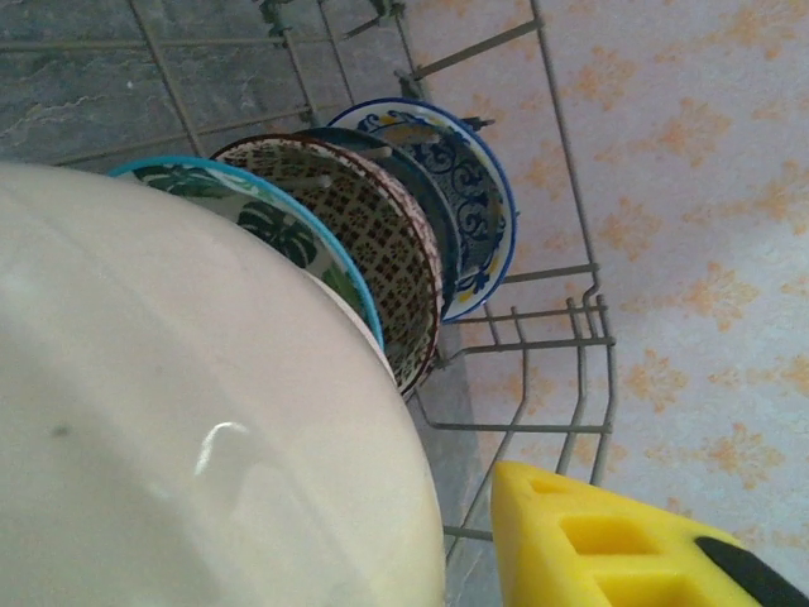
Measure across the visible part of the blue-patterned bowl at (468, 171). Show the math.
Actual size ~ 10.8 cm
Edge pixels: (387, 97), (498, 284)
Apparent size = sqrt((498 - 387)**2 + (284 - 97)**2) = 217 px
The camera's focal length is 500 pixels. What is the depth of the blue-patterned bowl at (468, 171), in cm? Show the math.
Distance = focal length * actual size / apparent size = 500 * 10.8 / 217 = 24.9 cm
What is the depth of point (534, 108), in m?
0.490
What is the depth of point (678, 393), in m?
0.449
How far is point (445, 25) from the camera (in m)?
0.530
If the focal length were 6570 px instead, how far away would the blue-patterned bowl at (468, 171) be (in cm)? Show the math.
Distance = focal length * actual size / apparent size = 6570 * 10.8 / 217 = 327.0 cm
